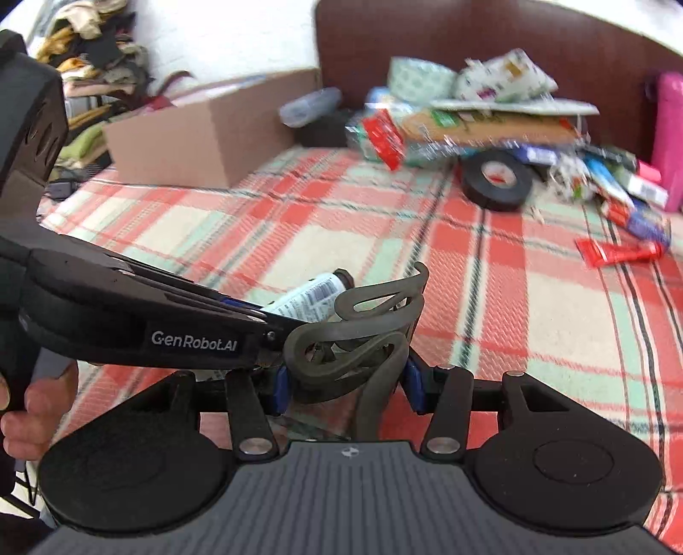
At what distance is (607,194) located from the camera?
0.257m

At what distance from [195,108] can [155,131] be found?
10.0cm

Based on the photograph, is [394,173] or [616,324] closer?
[616,324]

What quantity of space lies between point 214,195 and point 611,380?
0.443m

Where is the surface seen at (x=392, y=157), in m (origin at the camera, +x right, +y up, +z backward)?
(0.044, 0.130, -0.322)

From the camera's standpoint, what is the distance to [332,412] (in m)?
0.162

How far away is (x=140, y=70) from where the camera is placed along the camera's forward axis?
522mm

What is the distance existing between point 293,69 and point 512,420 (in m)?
0.603

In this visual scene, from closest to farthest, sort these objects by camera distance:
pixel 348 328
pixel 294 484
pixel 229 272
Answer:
1. pixel 294 484
2. pixel 348 328
3. pixel 229 272

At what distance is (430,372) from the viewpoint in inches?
4.08

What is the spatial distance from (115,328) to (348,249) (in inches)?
8.39

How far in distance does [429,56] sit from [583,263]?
353mm

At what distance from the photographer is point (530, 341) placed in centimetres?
18.5

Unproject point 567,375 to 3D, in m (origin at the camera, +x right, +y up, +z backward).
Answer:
(0.138, -0.061, -0.162)

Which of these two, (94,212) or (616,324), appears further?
(94,212)

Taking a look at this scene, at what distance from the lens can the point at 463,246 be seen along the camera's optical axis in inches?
10.14

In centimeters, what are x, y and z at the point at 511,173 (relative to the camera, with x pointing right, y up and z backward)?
(17.1, 11.2, -29.6)

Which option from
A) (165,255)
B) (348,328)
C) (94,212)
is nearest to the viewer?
(348,328)

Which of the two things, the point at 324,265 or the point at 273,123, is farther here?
the point at 273,123

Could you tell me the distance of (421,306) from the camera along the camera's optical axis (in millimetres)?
144

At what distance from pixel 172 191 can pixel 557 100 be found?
54.9 cm

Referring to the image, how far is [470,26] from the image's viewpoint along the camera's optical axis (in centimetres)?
31.6

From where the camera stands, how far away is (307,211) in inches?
12.43
